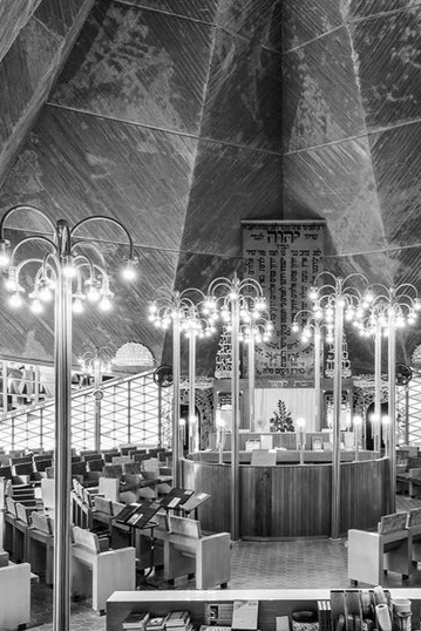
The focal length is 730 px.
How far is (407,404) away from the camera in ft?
84.5

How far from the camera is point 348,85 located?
64.0ft

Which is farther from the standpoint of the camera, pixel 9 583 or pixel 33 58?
pixel 33 58

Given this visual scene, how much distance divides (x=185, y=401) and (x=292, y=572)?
1446cm

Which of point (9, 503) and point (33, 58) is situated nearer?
point (9, 503)

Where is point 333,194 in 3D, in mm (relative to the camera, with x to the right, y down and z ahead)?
(3910, -3845, 22486)

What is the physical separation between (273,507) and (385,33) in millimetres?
12294

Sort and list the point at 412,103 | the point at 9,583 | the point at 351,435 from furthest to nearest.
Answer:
1. the point at 351,435
2. the point at 412,103
3. the point at 9,583

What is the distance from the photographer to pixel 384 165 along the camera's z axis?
20.4 meters

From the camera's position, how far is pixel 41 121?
65.5ft

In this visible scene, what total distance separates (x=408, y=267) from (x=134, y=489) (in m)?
12.0

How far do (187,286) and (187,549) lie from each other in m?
14.5

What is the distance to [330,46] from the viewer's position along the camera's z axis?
19.4 metres

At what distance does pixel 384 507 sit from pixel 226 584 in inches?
202

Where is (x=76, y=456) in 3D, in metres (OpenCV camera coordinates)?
(-3.25, 3.47, 18.66)

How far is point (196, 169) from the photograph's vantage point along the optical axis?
21.2 metres

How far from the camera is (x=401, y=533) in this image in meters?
10.1

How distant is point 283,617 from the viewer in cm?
584

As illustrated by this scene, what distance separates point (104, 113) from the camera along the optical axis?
19.9 metres

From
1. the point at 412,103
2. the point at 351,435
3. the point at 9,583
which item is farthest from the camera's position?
the point at 351,435

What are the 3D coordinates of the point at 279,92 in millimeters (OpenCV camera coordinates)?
(2135, -6824, 21765)

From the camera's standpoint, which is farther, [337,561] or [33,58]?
[33,58]

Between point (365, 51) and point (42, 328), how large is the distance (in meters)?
12.7
